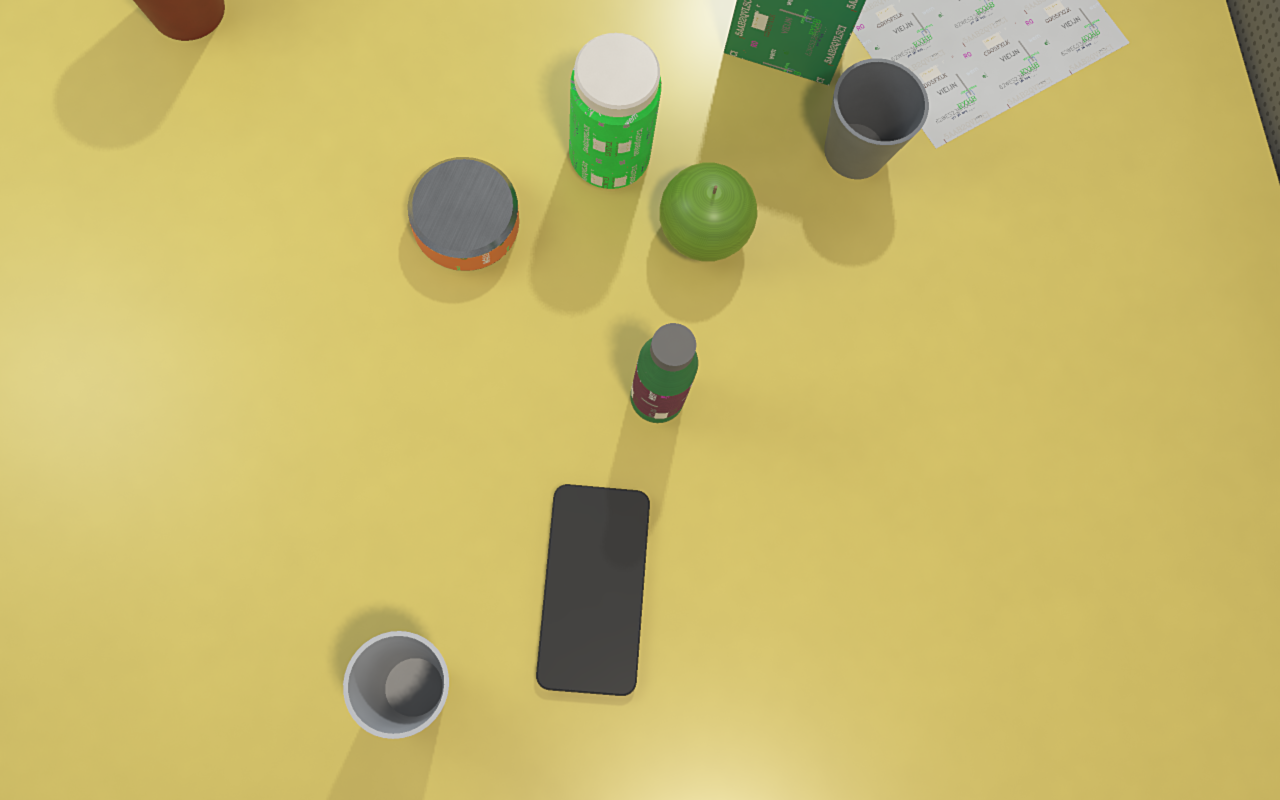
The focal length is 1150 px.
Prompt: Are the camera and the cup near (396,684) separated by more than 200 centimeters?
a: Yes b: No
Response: b

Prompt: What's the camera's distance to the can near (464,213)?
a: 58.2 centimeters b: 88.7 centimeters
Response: b

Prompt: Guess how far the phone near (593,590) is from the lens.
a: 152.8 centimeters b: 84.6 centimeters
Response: b

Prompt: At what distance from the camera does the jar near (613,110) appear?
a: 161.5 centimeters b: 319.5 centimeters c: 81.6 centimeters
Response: c

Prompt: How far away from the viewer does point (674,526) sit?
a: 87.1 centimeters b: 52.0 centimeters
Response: a

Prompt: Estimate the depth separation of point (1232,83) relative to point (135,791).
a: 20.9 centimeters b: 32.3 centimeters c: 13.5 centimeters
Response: a

